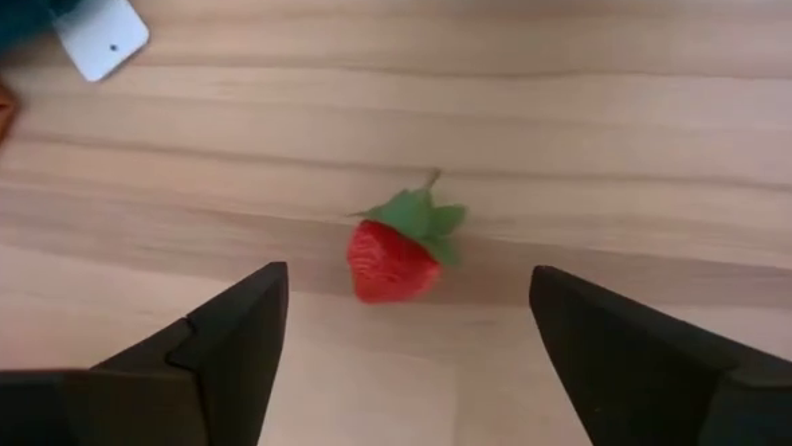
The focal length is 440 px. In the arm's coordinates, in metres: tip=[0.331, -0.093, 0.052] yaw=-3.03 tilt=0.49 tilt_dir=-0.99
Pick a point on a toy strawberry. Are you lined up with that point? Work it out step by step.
Toy strawberry: pixel (395, 251)
Where the gripper would land: (421, 274)
Offset right in the image ≈ -0.008 m
Offset up in the image ≈ 0.008 m
Image right, in the arm's axes = (cos(yaw), sin(yaw)) = (cos(-3.03), sin(-3.03)) = (-0.994, -0.111)
Image up, in the arm's axes = (-sin(yaw), cos(yaw)) = (0.111, -0.994)
Move = offset right × image right + offset up × image up = -0.008 × (-0.994, -0.111) + 0.008 × (0.111, -0.994) = (0.009, -0.007) m
New position = tip + move = (0.331, -0.093) + (0.009, -0.007) = (0.340, -0.100) m
Length of the move = √(0.009² + (-0.007)²) = 0.011 m
Lined up (within 0.02 m)? 0.011 < 0.02, so yes
